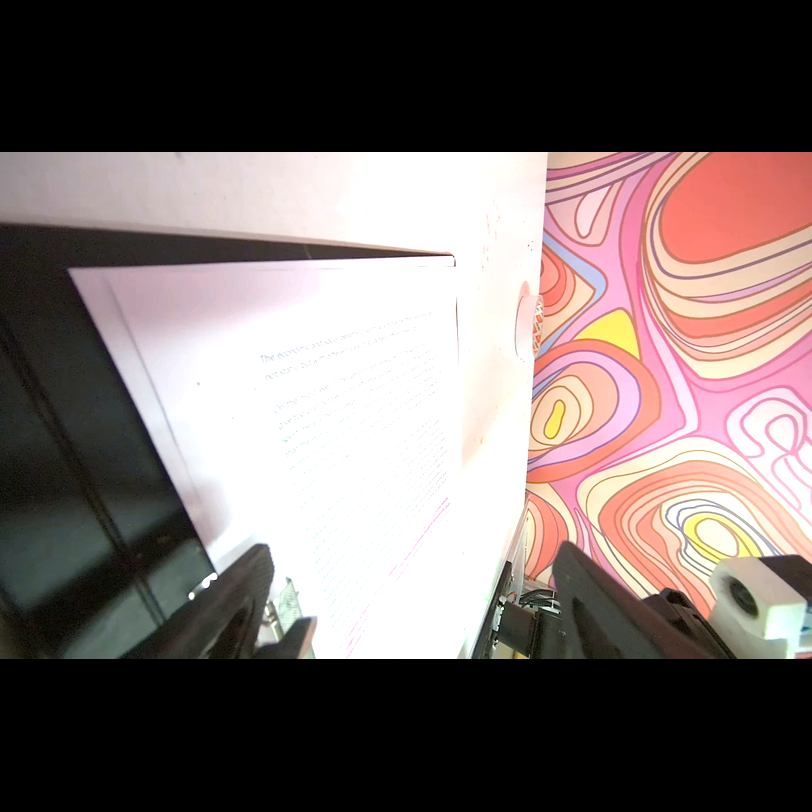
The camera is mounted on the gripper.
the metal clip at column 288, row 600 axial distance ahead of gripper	2 centimetres.
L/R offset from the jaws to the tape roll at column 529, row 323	Right by 19 centimetres.
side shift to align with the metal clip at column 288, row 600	Left by 5 centimetres.
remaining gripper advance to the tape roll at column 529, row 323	36 centimetres.
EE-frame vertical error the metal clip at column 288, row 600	Down by 5 centimetres.
